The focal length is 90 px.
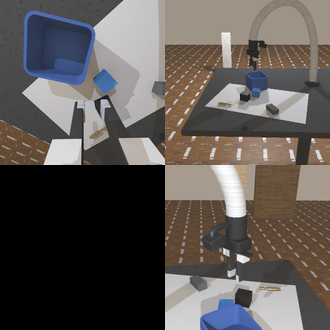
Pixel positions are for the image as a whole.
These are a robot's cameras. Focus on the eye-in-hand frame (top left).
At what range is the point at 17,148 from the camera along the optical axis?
1.30m

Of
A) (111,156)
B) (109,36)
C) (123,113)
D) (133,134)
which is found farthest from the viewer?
(111,156)

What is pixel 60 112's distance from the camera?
295 millimetres

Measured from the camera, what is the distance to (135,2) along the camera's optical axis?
201mm

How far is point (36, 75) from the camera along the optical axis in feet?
0.58

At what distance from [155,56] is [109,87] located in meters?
0.14

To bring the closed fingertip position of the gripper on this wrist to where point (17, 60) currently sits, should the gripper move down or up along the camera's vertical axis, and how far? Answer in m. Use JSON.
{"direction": "up", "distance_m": 0.089}

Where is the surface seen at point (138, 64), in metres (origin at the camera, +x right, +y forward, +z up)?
(0.145, 0.242, 0.046)

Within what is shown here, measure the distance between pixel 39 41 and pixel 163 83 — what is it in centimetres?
32.0

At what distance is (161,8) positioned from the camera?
20.3 centimetres

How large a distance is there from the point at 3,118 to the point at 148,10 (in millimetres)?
502

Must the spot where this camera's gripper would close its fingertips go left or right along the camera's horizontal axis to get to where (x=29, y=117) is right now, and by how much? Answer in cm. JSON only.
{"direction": "left", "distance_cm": 18.6}

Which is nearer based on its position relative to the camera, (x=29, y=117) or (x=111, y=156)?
(x=29, y=117)

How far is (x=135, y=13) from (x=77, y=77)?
0.19m

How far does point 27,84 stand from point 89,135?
261mm

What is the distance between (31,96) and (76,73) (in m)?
0.16

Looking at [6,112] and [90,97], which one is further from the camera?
[6,112]

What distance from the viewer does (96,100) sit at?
27.5 cm

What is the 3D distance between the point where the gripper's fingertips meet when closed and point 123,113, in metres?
0.22

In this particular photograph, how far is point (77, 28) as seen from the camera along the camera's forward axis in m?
0.18

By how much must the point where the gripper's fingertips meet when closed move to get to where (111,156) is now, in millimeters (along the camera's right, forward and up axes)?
(98, 233, -249)

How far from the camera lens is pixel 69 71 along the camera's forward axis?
249 mm

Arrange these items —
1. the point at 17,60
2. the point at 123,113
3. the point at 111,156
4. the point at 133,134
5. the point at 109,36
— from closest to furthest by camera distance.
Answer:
the point at 109,36 < the point at 17,60 < the point at 123,113 < the point at 133,134 < the point at 111,156

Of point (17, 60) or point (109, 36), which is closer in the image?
point (109, 36)

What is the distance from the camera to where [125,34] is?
0.22 meters

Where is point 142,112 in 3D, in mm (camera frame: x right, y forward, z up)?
(185, 288, -92)

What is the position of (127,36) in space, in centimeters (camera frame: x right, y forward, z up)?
(10.7, 22.2, 10.9)
